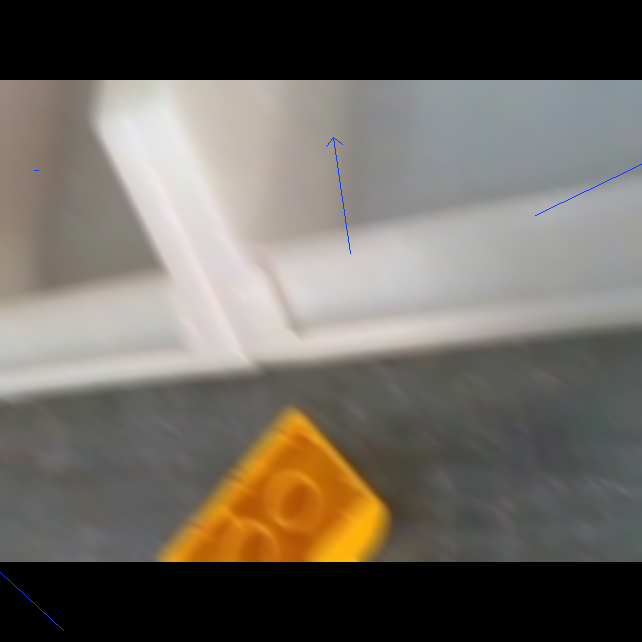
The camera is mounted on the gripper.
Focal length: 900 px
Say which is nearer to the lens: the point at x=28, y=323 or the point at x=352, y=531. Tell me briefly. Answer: Looks like the point at x=352, y=531.
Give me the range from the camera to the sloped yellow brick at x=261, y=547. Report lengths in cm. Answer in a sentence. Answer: The camera is 21.2 centimetres from the sloped yellow brick at x=261, y=547.
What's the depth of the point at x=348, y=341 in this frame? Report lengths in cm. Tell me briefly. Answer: 20.0 centimetres.
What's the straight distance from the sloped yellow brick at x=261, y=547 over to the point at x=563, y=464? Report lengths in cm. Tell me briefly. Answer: Around 7.3 centimetres, point to point.
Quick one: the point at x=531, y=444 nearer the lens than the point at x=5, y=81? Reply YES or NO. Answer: YES
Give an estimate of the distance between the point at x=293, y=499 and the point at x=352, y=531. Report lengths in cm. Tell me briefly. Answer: Around 1.8 centimetres, point to point.
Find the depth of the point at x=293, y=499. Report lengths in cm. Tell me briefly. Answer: Close to 20.9 centimetres.
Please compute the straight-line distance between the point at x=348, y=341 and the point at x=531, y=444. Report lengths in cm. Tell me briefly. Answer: Best guess: 4.8 centimetres.
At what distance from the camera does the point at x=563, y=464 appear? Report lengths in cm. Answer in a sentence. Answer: The point at x=563, y=464 sits about 19.9 centimetres away.
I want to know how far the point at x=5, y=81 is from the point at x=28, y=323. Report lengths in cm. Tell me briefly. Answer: Roughly 10.6 centimetres.
